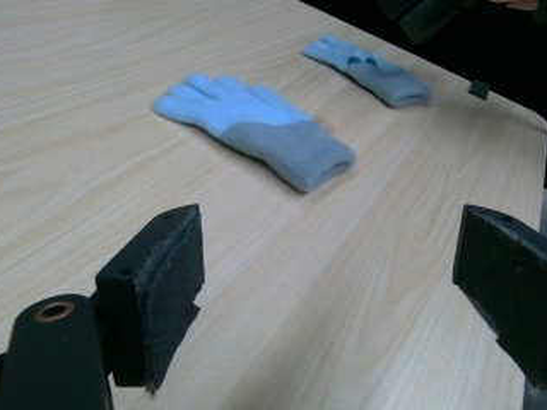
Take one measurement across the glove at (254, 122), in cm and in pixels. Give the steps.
True span ≈ 13.3 cm
Edge pixels: (181, 83), (344, 171)
Span in pixels = √((344 - 181)² + (171 - 83)²) = 185 px
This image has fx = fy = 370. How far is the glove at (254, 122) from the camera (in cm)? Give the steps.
Distance from the camera = focal length · true span / span in pixels = 370 · 13.3 / 185 = 26.6 cm
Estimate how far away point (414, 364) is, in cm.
16.2
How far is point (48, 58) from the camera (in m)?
0.26
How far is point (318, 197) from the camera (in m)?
0.23
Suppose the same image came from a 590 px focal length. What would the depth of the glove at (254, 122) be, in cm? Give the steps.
Distance from the camera = focal length · true span / span in pixels = 590 · 13.3 / 185 = 42.4 cm
